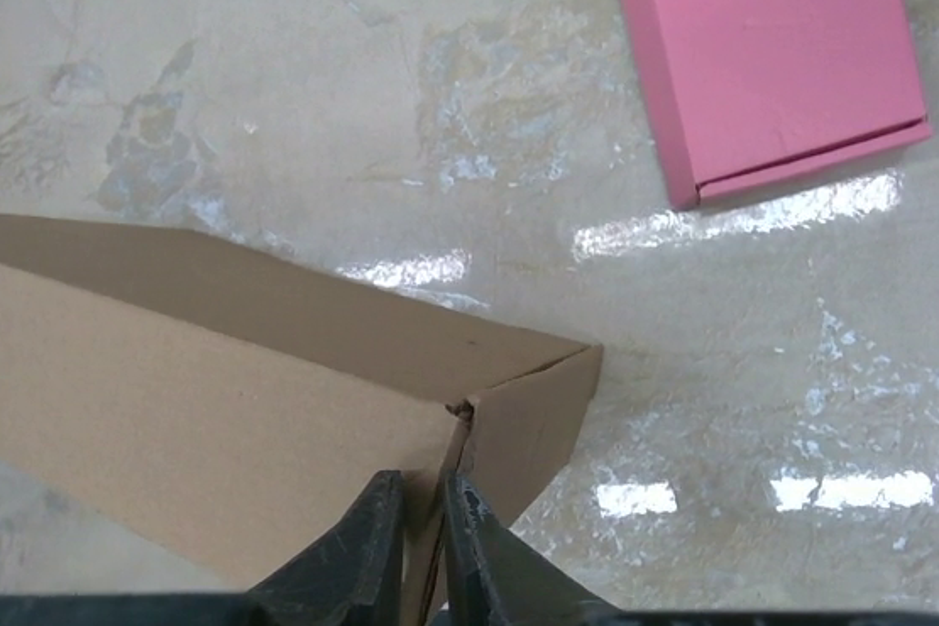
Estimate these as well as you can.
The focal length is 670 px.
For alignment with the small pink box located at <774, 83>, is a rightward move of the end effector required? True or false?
true
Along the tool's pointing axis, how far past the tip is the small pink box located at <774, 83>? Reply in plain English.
Around 17.6 cm to go.
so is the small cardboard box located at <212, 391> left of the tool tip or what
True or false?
true
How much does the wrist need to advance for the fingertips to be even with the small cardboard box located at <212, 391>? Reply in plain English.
Roughly 2.6 cm ahead of the tips.
